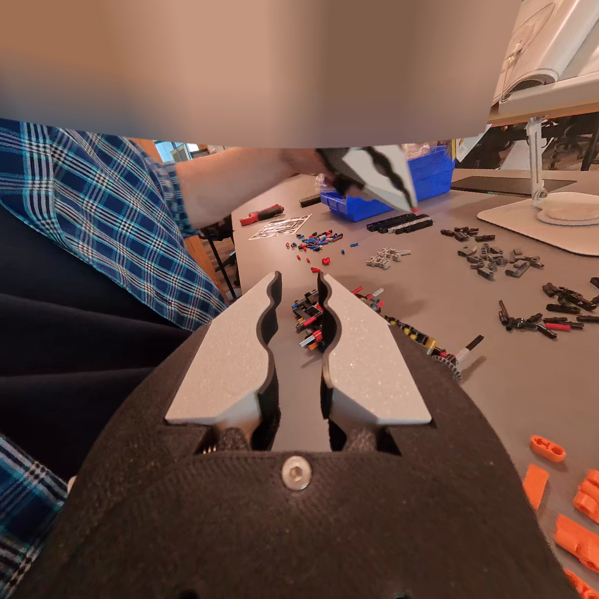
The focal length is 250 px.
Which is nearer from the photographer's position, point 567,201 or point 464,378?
point 464,378

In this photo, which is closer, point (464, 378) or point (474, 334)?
point (464, 378)

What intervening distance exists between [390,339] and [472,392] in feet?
0.547

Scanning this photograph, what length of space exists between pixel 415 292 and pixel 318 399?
194mm

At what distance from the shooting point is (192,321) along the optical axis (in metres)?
0.292

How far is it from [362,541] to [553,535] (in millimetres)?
169

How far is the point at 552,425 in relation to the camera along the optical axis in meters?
0.169

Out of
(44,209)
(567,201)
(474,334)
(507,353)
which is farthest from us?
(567,201)

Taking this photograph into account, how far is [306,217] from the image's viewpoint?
78.1 centimetres

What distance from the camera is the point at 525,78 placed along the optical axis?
323mm

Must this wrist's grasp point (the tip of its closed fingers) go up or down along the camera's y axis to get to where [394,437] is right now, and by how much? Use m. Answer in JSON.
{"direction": "down", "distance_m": 0.048}

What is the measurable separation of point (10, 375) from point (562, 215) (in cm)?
63.3

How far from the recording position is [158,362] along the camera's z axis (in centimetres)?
23.3

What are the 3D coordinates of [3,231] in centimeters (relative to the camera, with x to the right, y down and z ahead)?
(-20.0, -4.6, 17.0)

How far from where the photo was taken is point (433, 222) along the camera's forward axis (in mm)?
502

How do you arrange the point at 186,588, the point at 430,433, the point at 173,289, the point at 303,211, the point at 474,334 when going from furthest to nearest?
1. the point at 303,211
2. the point at 173,289
3. the point at 474,334
4. the point at 430,433
5. the point at 186,588

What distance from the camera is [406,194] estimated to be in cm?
29.8

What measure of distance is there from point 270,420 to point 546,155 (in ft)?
13.122

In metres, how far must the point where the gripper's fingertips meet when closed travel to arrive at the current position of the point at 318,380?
0.137

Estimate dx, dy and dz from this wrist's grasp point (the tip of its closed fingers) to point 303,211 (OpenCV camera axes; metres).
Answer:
(0.014, -0.289, 0.711)

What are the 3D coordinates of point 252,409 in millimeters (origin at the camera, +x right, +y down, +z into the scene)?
(-13, 30, 68)

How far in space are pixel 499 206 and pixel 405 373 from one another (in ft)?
1.862

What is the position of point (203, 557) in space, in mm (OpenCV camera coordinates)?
(-15, 40, 39)

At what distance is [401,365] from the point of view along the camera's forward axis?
78mm

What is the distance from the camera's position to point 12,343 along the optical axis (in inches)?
5.98

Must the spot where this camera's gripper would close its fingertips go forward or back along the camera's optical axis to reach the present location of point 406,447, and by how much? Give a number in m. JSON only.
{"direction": "back", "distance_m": 0.095}

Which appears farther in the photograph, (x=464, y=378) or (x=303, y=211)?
(x=303, y=211)
